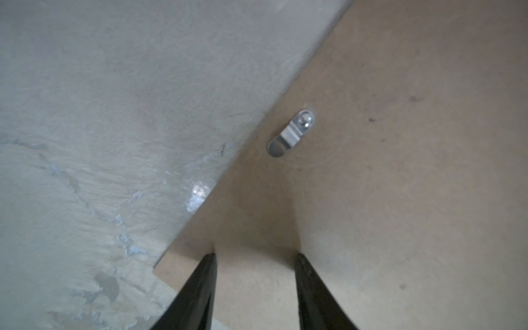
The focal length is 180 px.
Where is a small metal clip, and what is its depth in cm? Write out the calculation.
Position in the image: (301, 123)
Edge pixels: (271, 155), (312, 112)
Span in pixels = √((312 − 271)² + (155 − 112)²) = 59 px
Real span ≈ 2.4 cm
Distance = focal length × real span ÷ span in pixels = 180 × 2.4 ÷ 59 = 7.3 cm
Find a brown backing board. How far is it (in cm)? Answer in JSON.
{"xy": [396, 193], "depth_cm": 8.3}
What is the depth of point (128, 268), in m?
0.106
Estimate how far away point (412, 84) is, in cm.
7.2
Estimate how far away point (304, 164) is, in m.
0.083
